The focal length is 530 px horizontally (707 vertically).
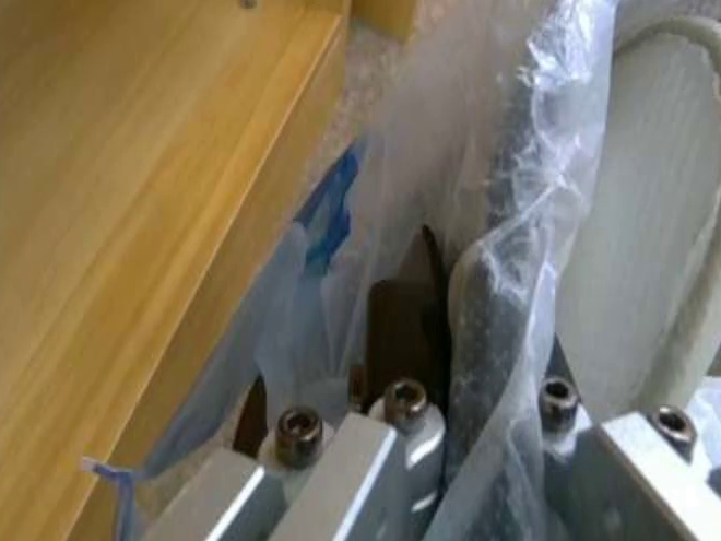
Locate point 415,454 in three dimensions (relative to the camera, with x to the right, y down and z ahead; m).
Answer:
(0.010, 0.025, 0.096)

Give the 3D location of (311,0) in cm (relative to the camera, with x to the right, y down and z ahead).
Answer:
(-4.1, -17.3, 46.0)

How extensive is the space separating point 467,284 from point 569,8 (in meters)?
0.053

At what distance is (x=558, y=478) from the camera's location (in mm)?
94

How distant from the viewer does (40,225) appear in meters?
0.339

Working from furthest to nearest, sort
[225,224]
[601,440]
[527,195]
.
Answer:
[225,224] > [527,195] > [601,440]

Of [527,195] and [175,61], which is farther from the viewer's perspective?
[175,61]

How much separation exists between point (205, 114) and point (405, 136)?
0.277 m

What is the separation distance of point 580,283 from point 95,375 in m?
0.274

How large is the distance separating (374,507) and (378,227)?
0.085 meters

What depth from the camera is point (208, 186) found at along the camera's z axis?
1.228 feet

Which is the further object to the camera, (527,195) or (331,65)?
(331,65)

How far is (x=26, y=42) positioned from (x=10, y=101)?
0.043 metres

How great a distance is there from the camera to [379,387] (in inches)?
4.33

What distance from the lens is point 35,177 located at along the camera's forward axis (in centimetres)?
35.2

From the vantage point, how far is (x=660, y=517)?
7.0 centimetres

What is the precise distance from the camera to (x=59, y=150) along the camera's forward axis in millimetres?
363

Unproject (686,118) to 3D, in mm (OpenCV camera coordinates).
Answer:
(85, -30, 133)

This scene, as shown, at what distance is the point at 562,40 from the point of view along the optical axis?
4.48 inches

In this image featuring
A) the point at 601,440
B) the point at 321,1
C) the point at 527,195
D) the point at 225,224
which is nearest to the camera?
the point at 601,440

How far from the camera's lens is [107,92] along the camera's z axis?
15.27 inches

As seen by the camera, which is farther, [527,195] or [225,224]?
[225,224]

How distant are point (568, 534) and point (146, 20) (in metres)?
0.425
